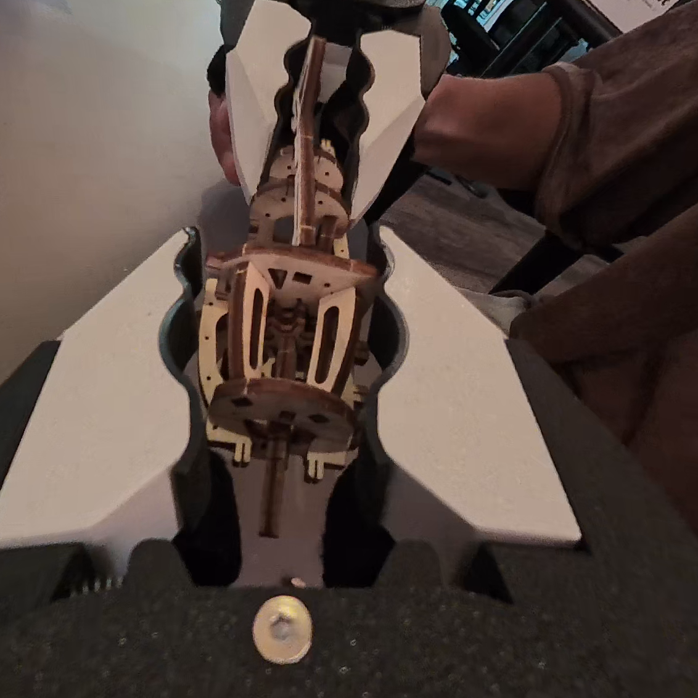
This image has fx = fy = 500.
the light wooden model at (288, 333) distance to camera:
11.1 cm
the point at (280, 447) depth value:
10.8 cm
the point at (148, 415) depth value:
7.7 cm
